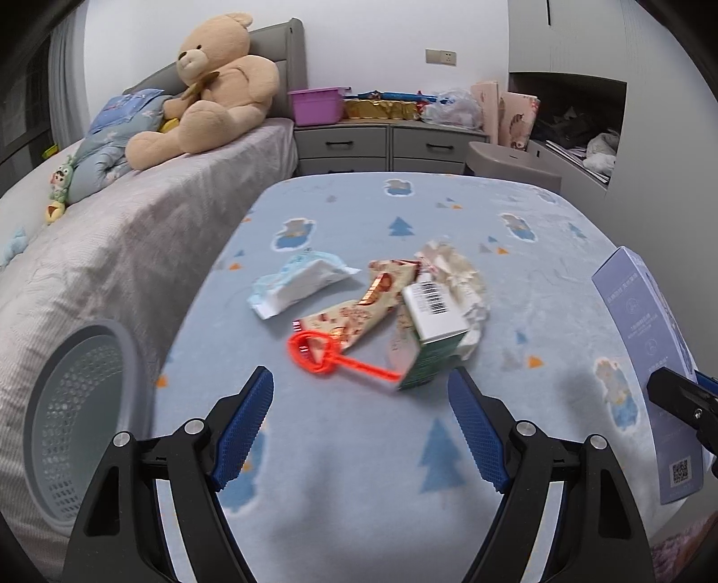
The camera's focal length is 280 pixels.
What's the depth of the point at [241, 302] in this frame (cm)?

28

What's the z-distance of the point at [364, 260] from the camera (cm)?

32

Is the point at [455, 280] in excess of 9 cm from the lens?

yes

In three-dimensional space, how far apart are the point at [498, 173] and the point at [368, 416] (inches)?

28

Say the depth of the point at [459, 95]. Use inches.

37

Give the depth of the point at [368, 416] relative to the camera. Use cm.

19

